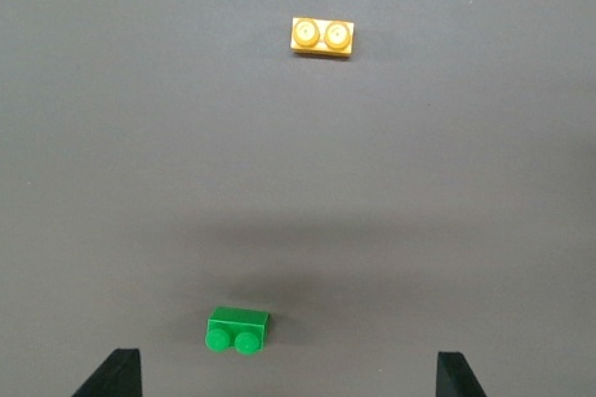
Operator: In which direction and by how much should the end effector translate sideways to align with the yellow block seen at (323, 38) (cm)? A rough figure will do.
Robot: It comes to 1 cm to the right.
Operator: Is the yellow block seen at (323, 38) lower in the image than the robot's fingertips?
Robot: No.
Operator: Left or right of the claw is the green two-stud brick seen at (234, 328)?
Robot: Left, as far as I can tell.
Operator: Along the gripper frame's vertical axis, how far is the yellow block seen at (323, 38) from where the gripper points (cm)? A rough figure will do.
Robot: Move the gripper 17 cm up.
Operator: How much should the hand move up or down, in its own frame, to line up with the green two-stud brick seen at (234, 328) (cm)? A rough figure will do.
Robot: The gripper should go 14 cm down.
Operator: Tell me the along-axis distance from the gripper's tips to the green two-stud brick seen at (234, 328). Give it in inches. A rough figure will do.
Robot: Approximately 15 in.
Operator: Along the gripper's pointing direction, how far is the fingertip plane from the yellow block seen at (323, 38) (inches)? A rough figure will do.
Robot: 14 in ahead.
